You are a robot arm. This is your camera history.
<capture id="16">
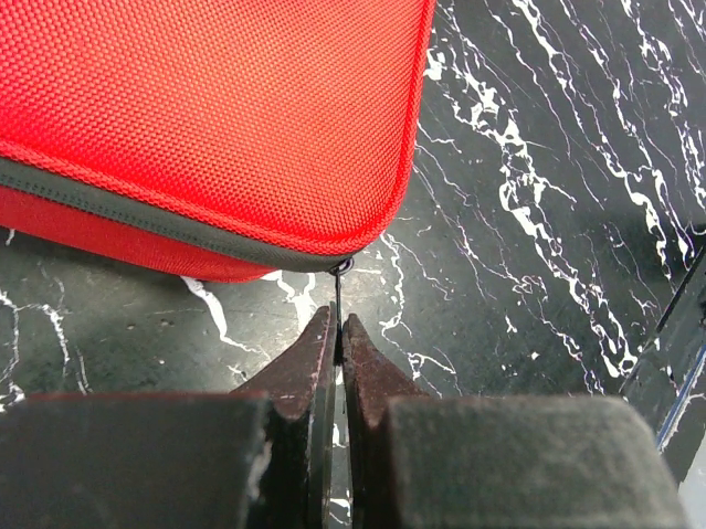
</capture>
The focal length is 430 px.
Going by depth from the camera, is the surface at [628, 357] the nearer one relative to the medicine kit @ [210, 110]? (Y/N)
N.
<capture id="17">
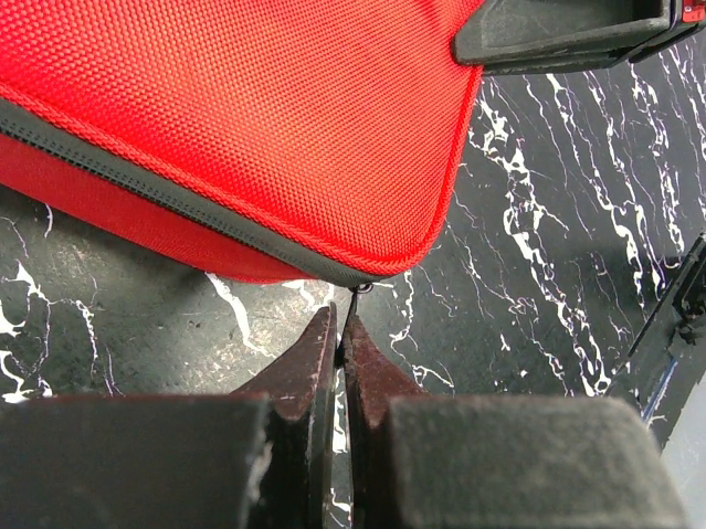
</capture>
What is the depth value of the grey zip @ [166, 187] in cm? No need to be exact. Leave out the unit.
12
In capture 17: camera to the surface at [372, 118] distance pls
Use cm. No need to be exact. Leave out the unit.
16
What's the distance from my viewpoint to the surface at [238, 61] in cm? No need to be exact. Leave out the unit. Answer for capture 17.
13
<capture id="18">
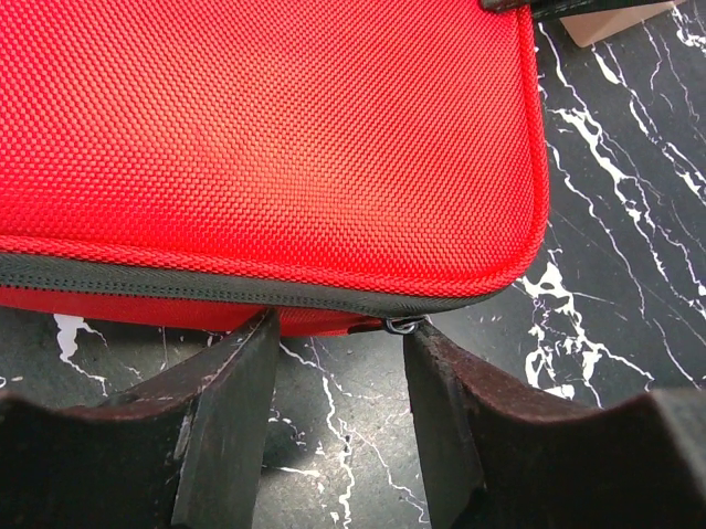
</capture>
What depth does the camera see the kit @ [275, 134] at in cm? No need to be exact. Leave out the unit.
11
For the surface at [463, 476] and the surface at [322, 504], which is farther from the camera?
surface at [322, 504]
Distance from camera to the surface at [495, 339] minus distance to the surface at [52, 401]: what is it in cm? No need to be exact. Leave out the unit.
7
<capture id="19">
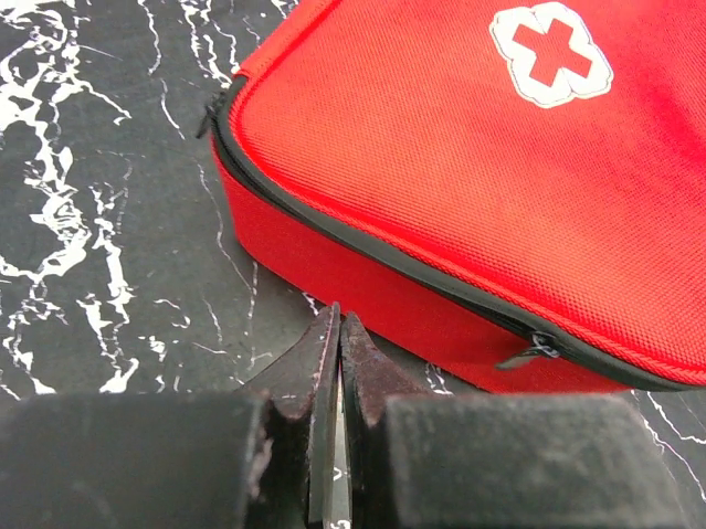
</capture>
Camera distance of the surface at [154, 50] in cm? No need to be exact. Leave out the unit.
30
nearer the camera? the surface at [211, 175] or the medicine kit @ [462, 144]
medicine kit @ [462, 144]
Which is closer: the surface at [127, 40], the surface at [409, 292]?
surface at [409, 292]
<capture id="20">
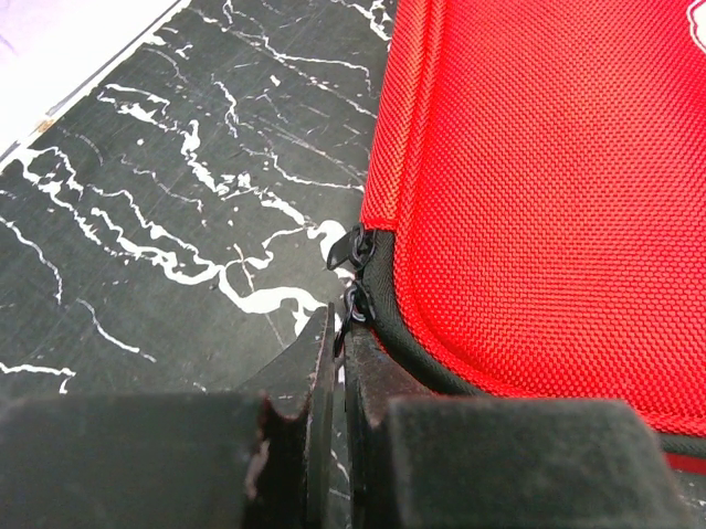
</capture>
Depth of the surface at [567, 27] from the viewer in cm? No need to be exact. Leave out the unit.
17
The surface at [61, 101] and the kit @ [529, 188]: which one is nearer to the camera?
kit @ [529, 188]
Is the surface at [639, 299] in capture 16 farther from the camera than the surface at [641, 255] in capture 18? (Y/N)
Y.
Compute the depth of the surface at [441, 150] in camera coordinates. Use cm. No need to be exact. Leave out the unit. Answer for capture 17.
18
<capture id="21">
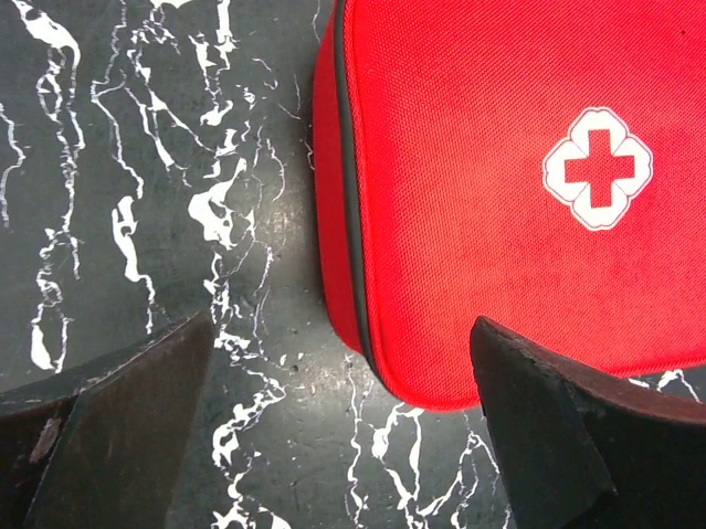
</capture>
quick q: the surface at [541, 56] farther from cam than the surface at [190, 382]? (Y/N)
Y.
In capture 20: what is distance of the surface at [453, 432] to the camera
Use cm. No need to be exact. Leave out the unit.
3
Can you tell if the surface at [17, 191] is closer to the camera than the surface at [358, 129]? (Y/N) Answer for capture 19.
N.
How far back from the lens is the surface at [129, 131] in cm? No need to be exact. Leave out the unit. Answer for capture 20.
25
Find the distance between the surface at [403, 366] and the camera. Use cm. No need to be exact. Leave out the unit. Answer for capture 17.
29
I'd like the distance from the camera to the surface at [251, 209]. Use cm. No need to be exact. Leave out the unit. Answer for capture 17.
13
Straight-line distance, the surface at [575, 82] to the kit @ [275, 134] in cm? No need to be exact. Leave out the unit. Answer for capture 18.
27
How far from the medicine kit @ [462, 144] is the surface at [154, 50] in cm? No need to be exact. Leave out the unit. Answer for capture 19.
25
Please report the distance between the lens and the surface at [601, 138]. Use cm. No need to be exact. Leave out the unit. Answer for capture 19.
18
